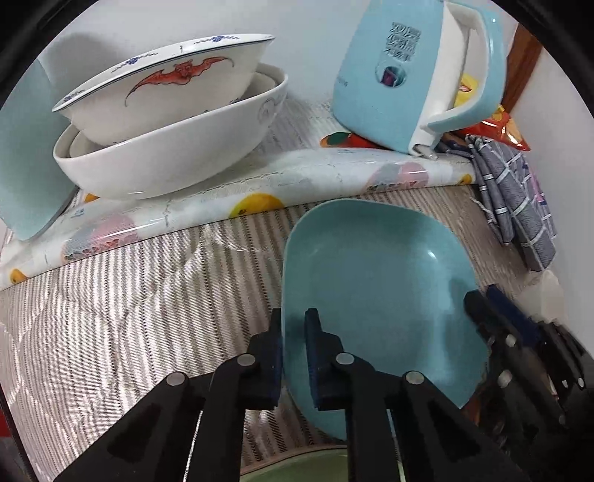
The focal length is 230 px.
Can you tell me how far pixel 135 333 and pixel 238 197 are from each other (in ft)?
0.365

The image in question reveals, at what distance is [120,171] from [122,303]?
0.278 ft

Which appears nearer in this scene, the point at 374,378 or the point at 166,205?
the point at 374,378

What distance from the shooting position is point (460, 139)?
21.6 centimetres

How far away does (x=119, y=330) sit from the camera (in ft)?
0.364

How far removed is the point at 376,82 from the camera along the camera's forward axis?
159mm

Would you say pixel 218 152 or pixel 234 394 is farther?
pixel 218 152

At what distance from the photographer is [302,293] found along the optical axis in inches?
5.22

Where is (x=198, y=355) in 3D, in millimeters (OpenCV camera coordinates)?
(-55, 56, 115)

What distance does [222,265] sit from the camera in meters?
0.141

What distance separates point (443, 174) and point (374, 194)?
0.089 metres

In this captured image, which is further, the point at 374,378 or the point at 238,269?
the point at 238,269

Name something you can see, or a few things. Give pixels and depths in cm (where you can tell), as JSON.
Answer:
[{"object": "pale blue container", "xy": [26, 167]}, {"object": "light blue squarish plate", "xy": [371, 282], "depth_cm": 14.9}, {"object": "larger white bowl", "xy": [178, 156], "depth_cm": 9.9}, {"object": "bat-patterned bowl", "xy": [167, 85], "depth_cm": 7.5}]

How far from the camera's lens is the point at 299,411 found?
0.354ft

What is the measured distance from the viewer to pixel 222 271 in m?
0.139

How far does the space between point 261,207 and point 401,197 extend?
131mm

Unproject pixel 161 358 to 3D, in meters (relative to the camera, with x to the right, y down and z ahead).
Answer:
(-0.079, 0.060, 0.110)

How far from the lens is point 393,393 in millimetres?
61
